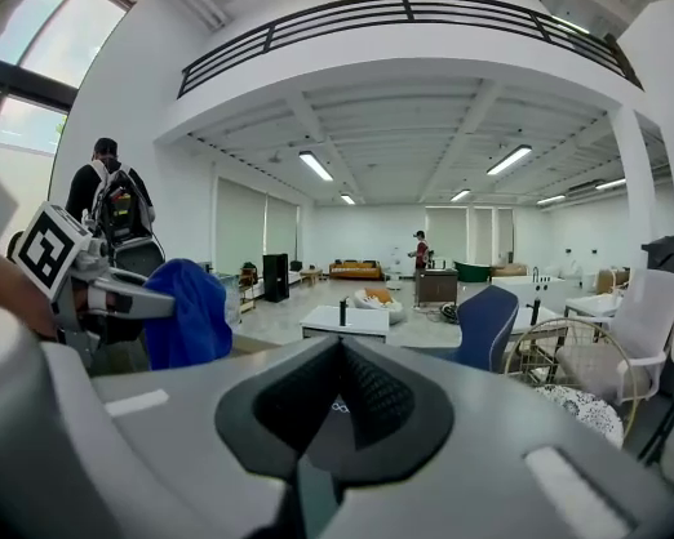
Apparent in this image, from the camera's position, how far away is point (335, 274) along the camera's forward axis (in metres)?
6.764

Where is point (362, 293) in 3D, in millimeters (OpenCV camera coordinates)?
(474, 456, 3686)

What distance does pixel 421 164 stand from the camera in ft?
11.041

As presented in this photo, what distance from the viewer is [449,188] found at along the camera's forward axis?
4.654 meters

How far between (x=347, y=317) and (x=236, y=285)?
2.322 meters

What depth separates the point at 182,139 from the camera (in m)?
2.079

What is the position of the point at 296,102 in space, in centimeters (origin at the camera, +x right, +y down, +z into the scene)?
(-43.2, -169.0, 155.0)

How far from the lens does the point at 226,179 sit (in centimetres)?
326.5

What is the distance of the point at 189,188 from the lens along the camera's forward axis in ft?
8.280

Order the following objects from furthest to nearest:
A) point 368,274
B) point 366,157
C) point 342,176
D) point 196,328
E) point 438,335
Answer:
point 368,274
point 342,176
point 366,157
point 438,335
point 196,328

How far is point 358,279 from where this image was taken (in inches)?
263.38

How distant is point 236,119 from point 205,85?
59.4 cm

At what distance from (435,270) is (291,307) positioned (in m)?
3.039

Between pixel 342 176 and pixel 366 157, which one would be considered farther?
pixel 342 176

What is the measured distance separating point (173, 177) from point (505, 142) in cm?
496.4

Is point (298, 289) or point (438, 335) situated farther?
point (298, 289)

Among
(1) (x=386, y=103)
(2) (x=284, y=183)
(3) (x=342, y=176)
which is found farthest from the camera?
(2) (x=284, y=183)

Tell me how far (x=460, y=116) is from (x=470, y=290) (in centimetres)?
445.0

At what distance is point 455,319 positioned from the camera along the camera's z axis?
2922 millimetres

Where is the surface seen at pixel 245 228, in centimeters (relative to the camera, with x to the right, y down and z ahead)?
(-204.0, -87.3, 407.6)

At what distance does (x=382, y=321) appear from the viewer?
140.9cm

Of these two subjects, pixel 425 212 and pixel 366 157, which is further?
pixel 425 212

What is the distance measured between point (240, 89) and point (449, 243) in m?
6.037
